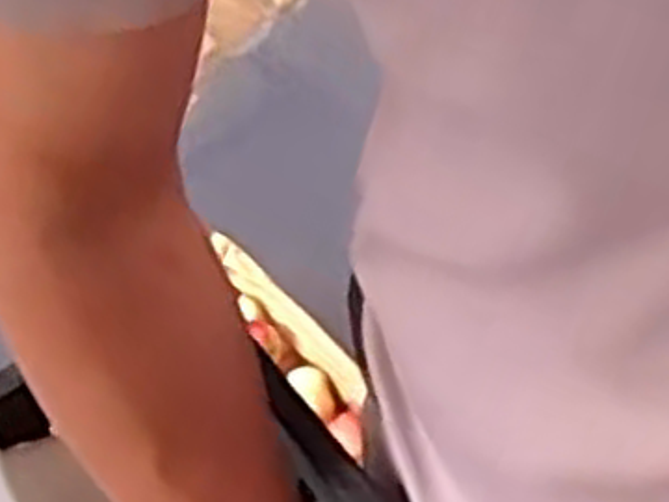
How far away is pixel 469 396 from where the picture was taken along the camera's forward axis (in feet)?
1.352

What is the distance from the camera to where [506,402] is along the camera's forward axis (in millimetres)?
395

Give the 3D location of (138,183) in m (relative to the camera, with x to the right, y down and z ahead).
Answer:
(-0.066, -0.022, 0.453)

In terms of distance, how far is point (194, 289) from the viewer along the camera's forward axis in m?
0.484

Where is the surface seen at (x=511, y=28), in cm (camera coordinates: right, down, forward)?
(3.4, -4.2, 26.4)

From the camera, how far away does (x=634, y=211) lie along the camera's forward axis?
291 mm

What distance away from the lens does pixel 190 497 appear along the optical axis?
1.622 ft

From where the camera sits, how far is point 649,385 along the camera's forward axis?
1.133 feet

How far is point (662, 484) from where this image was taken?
0.361 metres

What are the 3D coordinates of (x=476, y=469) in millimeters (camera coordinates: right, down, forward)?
(46, 71, 429)

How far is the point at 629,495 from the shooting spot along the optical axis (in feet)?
1.219

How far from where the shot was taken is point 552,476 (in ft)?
1.287
